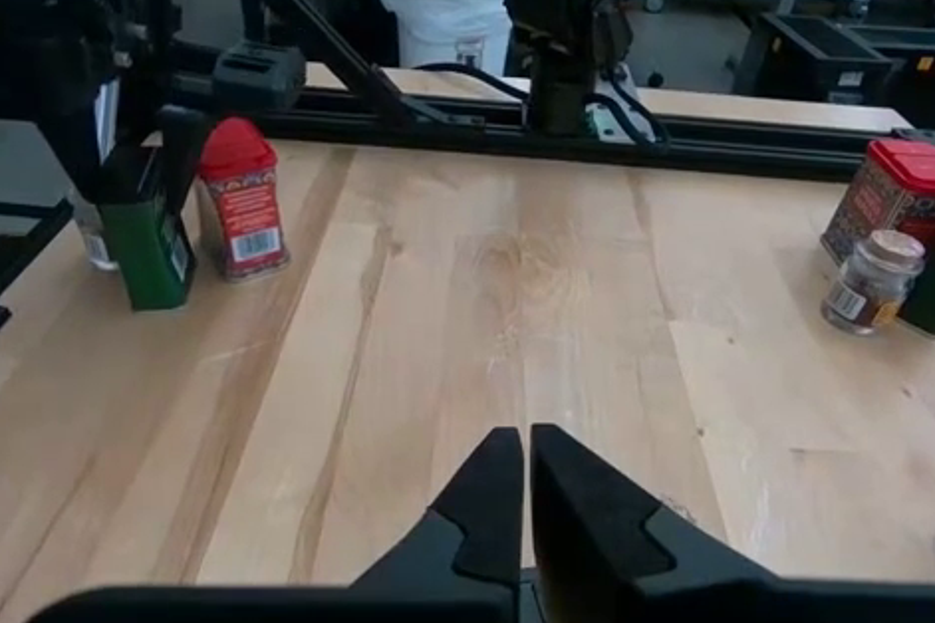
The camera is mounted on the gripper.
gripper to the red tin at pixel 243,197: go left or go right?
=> left
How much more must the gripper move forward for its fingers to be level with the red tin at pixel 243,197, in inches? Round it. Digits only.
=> 11
